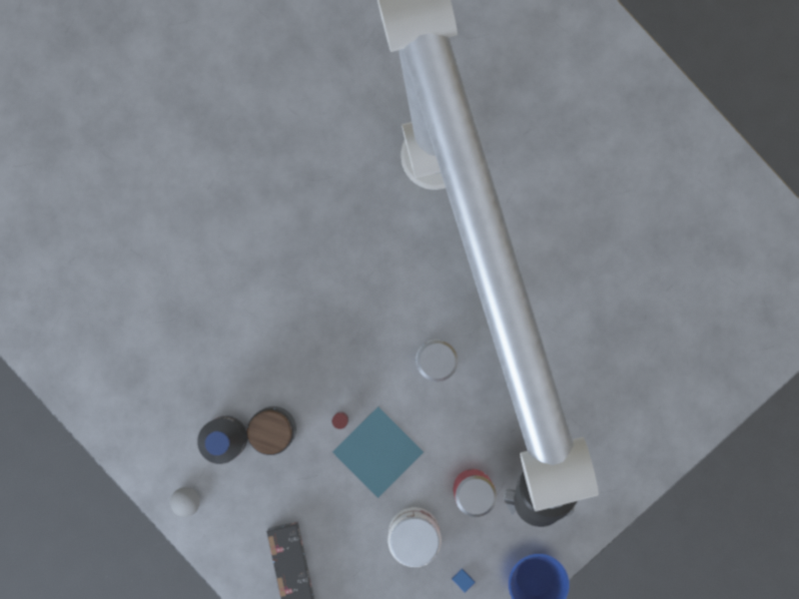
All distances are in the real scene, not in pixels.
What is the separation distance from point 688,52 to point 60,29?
1.138m

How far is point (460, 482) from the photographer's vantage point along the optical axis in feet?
8.913

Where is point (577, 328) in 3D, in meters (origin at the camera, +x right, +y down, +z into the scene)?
(0.239, 0.040, 2.849)

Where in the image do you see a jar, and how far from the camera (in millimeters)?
[271,430], 2748 millimeters

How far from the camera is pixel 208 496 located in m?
2.846

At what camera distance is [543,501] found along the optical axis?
2421 mm

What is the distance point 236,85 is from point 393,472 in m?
0.561

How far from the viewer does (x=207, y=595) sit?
3494 mm

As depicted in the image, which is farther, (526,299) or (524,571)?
(524,571)

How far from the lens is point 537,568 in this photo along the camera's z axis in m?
2.841

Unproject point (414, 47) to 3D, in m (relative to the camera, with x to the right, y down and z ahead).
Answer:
(0.017, -0.273, 2.299)

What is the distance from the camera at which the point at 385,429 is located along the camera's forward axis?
2845 mm

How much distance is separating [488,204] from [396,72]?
0.555m

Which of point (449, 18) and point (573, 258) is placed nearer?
point (449, 18)

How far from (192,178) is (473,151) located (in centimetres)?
63.3

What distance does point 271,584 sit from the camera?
284.5 centimetres

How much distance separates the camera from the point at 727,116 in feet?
11.491
